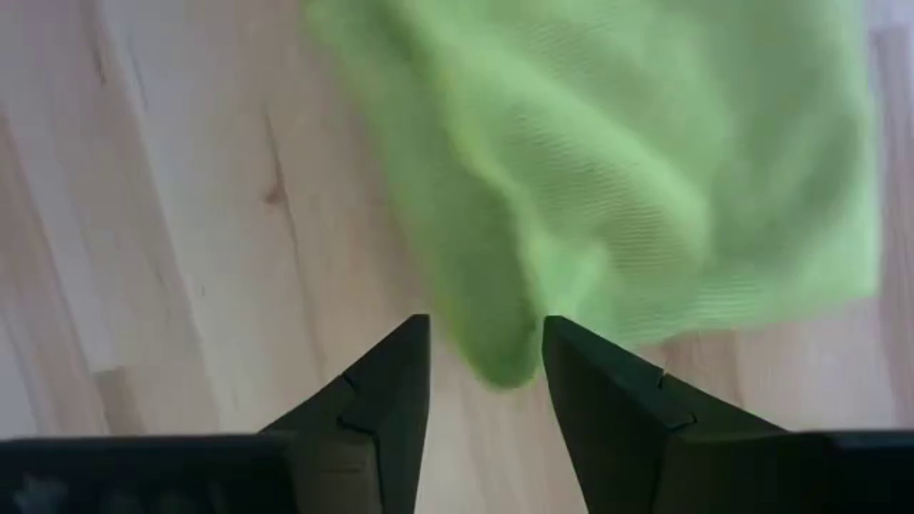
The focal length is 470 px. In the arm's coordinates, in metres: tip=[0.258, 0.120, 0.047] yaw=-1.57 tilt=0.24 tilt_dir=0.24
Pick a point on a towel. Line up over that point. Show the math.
Towel: at (629, 172)
Where the gripper would land: (495, 296)
Offset right in the image ≈ 0.040 m
Offset up in the image ≈ 0.041 m
Image right, in the arm's axes = (cos(yaw), sin(yaw)) = (cos(-1.57), sin(-1.57)) = (0.001, -1.000)
Image up, in the arm's axes = (-sin(yaw), cos(yaw)) = (1.000, 0.001)
Move = offset right × image right + offset up × image up = 0.040 × (0.001, -1.000) + 0.041 × (1.000, 0.001) = (0.041, -0.040) m
Goal = tip + move = (0.258, 0.120) + (0.041, -0.040) = (0.299, 0.080) m
Distance to move = √(0.041² + (-0.040)²) = 0.057 m
Lined up to begin with (within 0.02 m)? 0.057 ≥ 0.02, so no
